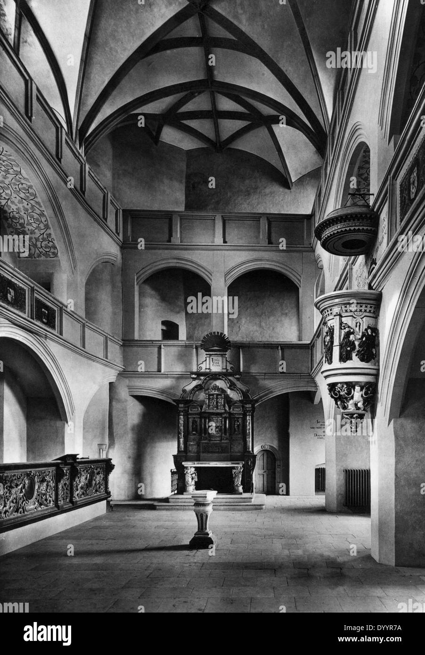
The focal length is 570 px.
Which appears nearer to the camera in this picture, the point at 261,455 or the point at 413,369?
the point at 413,369

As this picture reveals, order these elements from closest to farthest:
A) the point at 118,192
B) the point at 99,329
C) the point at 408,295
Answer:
the point at 408,295
the point at 99,329
the point at 118,192

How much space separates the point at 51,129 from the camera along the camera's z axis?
1234cm

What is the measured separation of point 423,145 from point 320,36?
7832mm

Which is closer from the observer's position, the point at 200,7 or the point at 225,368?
the point at 200,7

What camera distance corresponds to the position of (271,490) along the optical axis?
18.4 m

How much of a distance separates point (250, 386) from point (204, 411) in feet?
5.47

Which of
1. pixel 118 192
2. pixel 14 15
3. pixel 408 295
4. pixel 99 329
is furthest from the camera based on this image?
pixel 118 192

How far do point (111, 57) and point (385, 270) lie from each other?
10.3m

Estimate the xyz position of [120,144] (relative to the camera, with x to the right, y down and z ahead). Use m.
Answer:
(-3.00, -5.99, 18.61)

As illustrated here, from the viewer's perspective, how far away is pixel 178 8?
13.5m

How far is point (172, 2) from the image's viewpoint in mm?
13445

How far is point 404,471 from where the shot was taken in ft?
23.7

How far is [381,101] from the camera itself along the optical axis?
301 inches

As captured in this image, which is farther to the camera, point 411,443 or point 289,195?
point 289,195

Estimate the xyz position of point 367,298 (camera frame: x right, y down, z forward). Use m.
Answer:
(2.08, -0.40, 7.65)

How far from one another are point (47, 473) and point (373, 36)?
28.9 ft

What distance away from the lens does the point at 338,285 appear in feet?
38.3

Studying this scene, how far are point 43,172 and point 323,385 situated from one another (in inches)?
317

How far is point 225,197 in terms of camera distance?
20.1 m

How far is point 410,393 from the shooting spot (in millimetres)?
7262

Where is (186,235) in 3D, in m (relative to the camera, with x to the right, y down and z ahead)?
(-0.79, -2.81, 17.41)

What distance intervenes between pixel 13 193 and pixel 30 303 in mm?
2774
